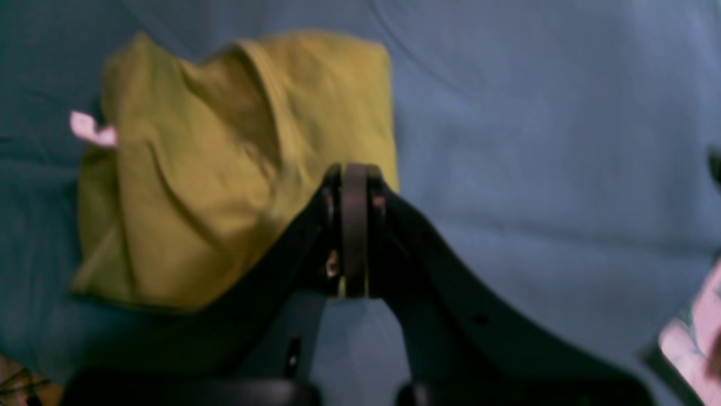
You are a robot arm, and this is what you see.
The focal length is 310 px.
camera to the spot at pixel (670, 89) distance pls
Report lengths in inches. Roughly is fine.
8 in.
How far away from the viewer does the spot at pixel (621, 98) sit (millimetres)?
200 mm.
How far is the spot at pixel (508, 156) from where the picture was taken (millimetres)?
202 mm.
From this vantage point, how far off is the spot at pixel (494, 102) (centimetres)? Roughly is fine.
21 cm.
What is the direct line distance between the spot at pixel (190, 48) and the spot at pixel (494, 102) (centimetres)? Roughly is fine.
23 cm.
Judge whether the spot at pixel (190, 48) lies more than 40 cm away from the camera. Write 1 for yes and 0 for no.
0
